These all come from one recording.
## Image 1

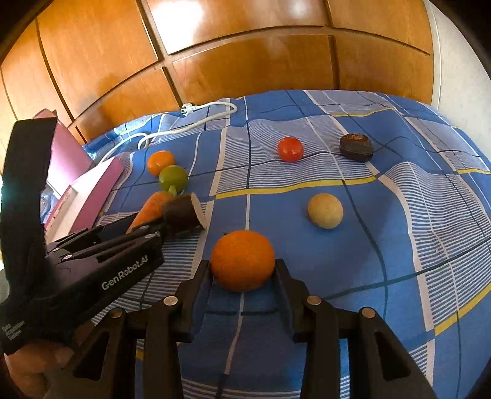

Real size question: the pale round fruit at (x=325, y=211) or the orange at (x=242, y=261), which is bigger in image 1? The orange
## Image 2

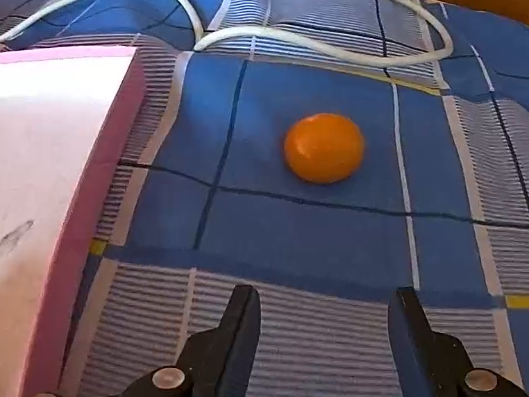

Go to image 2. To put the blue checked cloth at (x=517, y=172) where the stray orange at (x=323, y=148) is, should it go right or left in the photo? Left
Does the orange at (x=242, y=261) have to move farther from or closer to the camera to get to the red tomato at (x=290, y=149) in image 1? Farther
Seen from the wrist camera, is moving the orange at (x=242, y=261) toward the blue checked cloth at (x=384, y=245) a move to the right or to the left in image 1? Right
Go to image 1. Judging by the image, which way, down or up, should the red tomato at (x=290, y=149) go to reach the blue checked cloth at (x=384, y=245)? Down
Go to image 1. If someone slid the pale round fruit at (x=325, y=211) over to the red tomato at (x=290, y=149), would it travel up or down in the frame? Up
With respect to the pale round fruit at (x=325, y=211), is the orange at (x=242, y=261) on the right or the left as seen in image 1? Left
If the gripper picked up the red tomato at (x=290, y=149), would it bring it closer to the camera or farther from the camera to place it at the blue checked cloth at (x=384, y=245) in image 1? Closer
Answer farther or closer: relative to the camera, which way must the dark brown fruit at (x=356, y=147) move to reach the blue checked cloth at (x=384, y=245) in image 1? Closer
